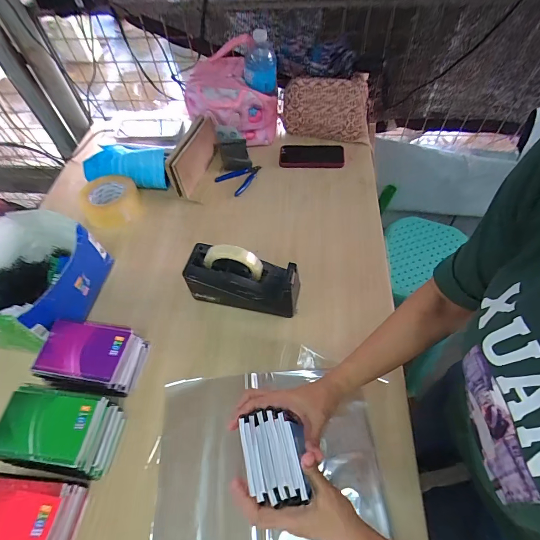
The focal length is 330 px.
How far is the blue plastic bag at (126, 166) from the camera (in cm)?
85.4
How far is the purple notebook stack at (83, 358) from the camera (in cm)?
55.8
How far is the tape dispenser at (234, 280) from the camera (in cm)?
62.1
